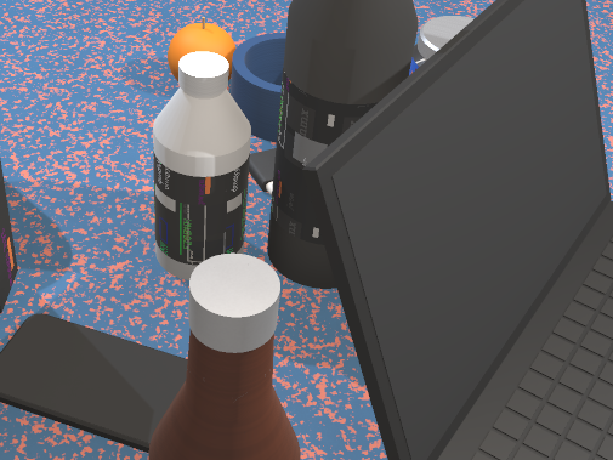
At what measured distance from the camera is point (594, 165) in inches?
27.16

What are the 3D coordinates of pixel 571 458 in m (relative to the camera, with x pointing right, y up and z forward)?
(0.151, -0.130, 0.535)

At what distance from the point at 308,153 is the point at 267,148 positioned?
189 mm

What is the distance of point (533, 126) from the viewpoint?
0.598m

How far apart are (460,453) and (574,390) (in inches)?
3.65

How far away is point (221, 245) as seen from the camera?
2.024 feet

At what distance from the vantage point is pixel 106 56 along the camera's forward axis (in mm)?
838

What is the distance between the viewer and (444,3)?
3.199 ft

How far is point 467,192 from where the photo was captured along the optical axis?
532 mm

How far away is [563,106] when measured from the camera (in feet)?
2.086

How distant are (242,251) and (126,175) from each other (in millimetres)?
127

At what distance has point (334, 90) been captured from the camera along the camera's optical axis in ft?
1.757

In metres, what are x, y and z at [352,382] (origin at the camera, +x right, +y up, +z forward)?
(0.029, -0.095, 0.578)

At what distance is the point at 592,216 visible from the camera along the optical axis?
69.7 cm

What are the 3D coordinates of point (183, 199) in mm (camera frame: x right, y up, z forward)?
(-78, 19, 587)
